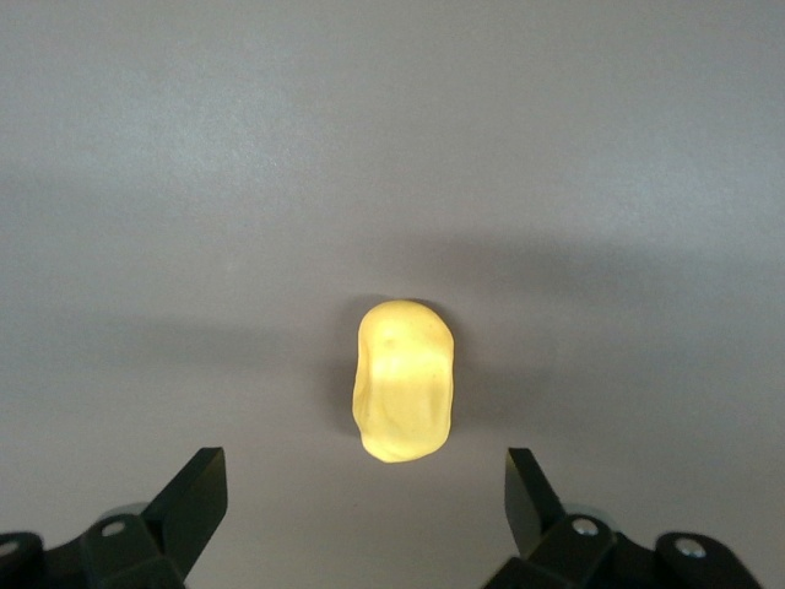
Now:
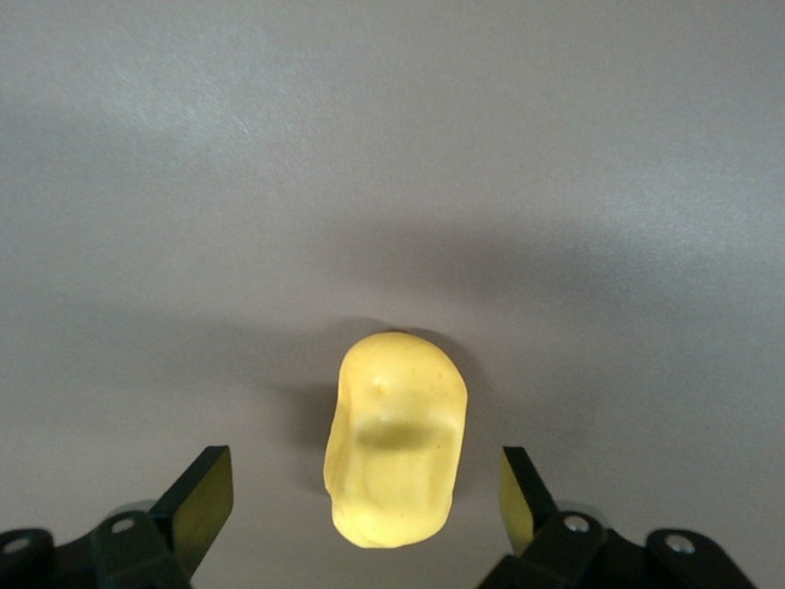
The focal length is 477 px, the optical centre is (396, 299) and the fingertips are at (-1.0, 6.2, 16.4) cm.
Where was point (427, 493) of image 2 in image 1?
[430, 413]
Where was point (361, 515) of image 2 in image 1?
[383, 434]
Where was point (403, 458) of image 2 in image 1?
[410, 387]
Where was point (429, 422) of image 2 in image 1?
[426, 359]
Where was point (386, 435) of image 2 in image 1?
[396, 371]
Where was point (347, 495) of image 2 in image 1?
[372, 418]
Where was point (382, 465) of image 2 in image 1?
[394, 393]
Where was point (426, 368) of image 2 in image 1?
[420, 322]
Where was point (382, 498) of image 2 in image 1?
[397, 419]
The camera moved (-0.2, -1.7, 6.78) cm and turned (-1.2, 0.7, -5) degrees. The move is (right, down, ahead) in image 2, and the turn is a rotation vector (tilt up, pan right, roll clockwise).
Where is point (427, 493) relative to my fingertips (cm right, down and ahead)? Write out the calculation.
Same point in image 1: (430, 413)
Lens distortion: small
With the camera's turn undone = (430, 413) rotated by (1.2, -0.7, 5) degrees = (414, 405)
Shift in y = 405 - 493 = -88 px
Pixels from centre = 405 - 299 = 106 px
Depth = (focal length · move down - pixels from centre · move ahead) / shift = (477 · (-1.7) - 106 · 6.78) / (-88) = (-810.9 - 718.68) / (-88) = -1529.58 / (-88) = 17.4 cm
Right of the camera = (x - centre x) · depth / focal length = (427 - 396) · 17.4 / 477 = 1.1 cm
Down from the camera = (y - centre y) · depth / focal length = (493 - 299) · 17.4 / 477 = 7.1 cm
Offset = (right, down, depth) - fingertips = (1.1, 7.1, 17.4) - (-1.0, 6.2, 16.4) = (2.1, 0.9, 1.0) cm
Would the fingertips close on that exact spot? maybe
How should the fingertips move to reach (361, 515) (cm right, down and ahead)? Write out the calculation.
Same point in image 1: (383, 434)
Lens distortion: small
With the camera's turn undone = (383, 434) rotated by (1.2, -0.7, 5) degrees = (366, 421)
Shift in y = 421 - 515 = -94 px
Pixels from centre = 421 - 299 = 122 px
Depth = (focal length · move down - pixels from centre · move ahead) / shift = (477 · (-1.7) - 122 · 6.78) / (-94) = (-810.9 - 827.16) / (-94) = -1638.06 / (-94) = 17.4 cm
Right of the camera = (x - centre x) · depth / focal length = (361 - 396) · 17.4 / 477 = -1.3 cm
Down from the camera = (y - centre y) · depth / focal length = (515 - 299) · 17.4 / 477 = 7.9 cm
Offset = (right, down, depth) - fingertips = (-1.3, 7.9, 17.4) - (-1.0, 6.2, 16.4) = (-0.3, 1.7, 1.0) cm
Would the fingertips close on that exact spot? maybe
